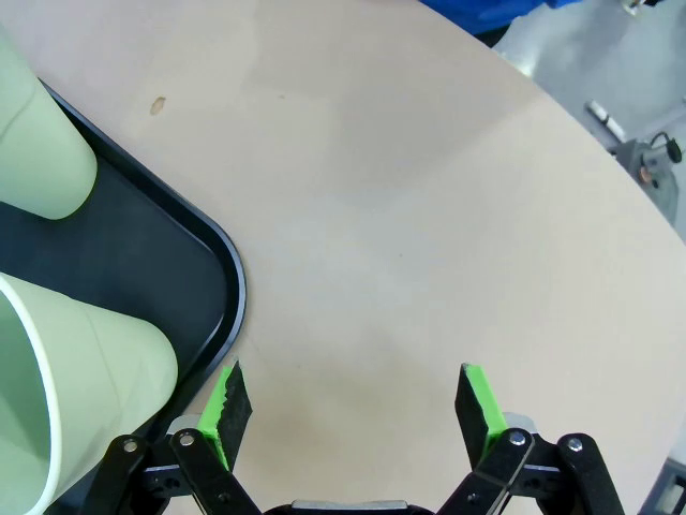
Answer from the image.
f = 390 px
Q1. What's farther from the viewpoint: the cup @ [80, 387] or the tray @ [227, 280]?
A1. tray

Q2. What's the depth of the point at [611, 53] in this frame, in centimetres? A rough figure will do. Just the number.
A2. 151

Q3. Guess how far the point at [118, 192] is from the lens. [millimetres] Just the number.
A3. 243

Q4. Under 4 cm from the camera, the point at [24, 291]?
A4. no

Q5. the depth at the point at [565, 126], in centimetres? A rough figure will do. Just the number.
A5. 31

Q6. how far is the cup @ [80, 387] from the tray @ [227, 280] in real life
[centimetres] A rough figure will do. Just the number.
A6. 15

